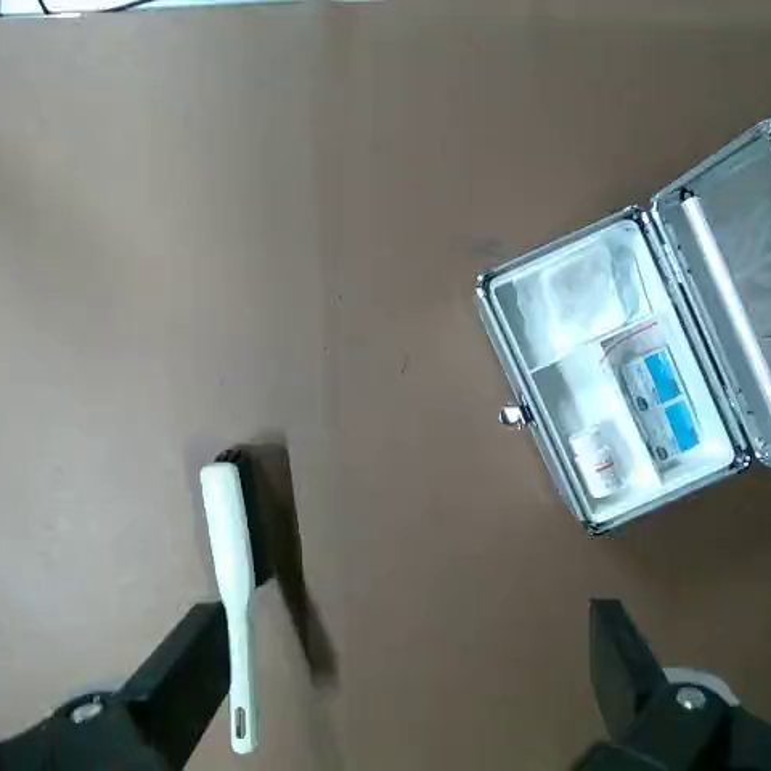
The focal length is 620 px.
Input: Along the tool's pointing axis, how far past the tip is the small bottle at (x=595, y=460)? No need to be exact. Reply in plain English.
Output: The along-axis distance from the fingertips to the small bottle at (x=595, y=460) works out to 39 cm.
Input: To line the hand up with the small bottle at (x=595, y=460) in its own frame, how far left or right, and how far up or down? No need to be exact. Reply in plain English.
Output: To line the gripper up with the small bottle at (x=595, y=460) in its own frame, it should move 14 cm right and 5 cm down.
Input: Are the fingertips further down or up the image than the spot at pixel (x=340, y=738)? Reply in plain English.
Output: The fingertips are further up in the image.
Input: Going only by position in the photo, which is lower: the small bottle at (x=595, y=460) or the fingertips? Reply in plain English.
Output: The fingertips are lower in the photo.
